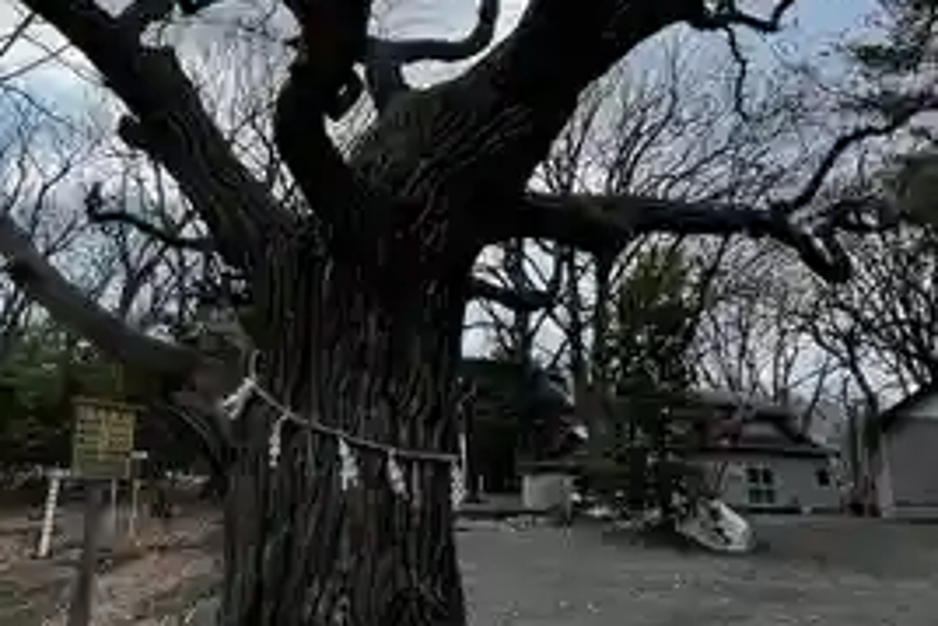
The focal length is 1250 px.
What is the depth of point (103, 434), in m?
4.484
